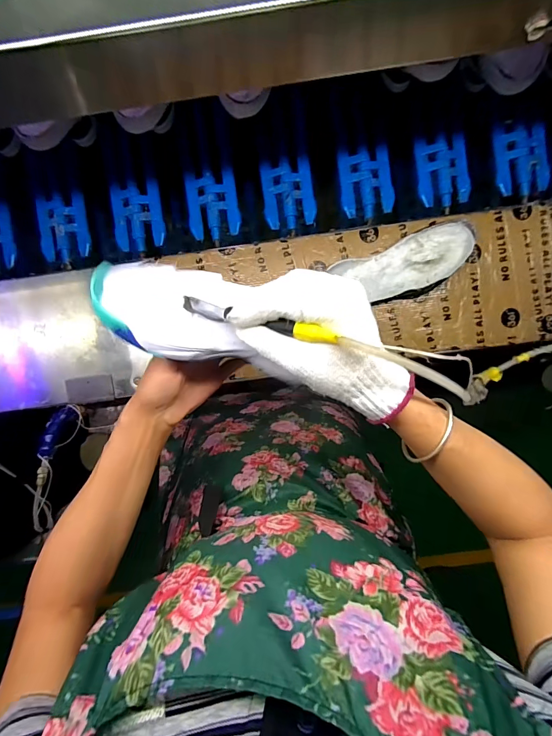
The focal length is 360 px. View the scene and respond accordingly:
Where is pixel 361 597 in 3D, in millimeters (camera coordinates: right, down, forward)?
(52, 141, 219)

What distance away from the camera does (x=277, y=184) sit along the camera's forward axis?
67.8 centimetres

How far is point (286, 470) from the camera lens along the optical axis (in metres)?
0.44

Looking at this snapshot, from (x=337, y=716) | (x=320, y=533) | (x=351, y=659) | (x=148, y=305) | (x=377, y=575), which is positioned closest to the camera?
(x=337, y=716)

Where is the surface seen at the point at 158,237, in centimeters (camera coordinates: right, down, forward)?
(-22.0, -24.2, 68.1)

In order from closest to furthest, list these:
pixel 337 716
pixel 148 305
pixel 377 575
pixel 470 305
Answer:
pixel 337 716 < pixel 377 575 < pixel 148 305 < pixel 470 305

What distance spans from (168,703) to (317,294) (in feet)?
0.90

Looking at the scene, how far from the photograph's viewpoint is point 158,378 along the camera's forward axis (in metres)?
0.35

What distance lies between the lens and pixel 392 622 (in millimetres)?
206

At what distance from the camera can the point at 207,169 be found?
67.5 cm

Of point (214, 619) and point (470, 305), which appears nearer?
point (214, 619)

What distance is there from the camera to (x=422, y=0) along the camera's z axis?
0.59 meters

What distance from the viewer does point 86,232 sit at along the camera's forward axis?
67.9 centimetres

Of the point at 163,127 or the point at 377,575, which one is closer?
the point at 377,575

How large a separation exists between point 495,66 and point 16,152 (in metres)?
0.80

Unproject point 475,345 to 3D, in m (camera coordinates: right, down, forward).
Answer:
(0.356, -0.039, 0.664)

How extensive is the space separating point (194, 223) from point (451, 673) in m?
0.69

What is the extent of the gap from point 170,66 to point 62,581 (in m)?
0.78

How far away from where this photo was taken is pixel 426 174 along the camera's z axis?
0.68 meters

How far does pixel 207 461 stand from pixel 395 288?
0.42 meters

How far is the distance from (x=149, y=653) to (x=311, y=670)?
0.09 metres

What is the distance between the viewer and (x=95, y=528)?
0.35 m

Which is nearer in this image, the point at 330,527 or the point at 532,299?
the point at 330,527
